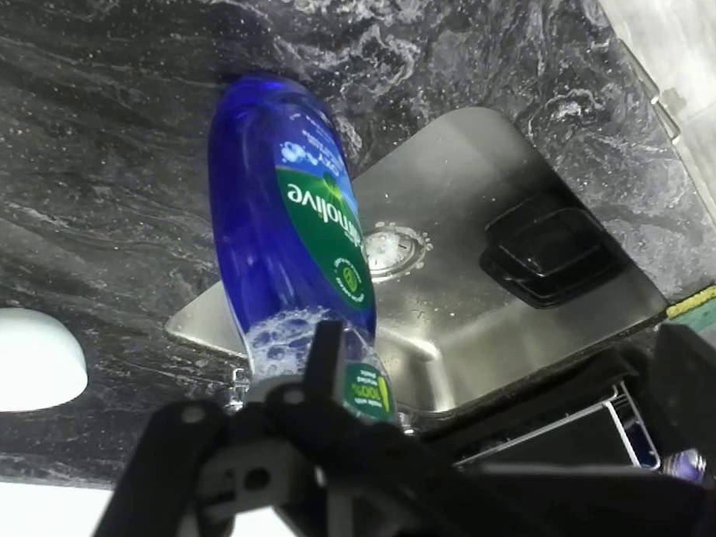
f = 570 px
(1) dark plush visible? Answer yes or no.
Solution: no
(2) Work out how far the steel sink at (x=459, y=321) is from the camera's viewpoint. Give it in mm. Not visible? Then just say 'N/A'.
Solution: 935 mm
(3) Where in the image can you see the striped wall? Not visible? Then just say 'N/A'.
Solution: N/A
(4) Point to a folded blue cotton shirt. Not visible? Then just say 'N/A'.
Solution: N/A
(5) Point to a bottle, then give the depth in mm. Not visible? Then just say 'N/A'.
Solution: (x=281, y=215), 277 mm
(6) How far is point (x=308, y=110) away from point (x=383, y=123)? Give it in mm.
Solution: 64 mm
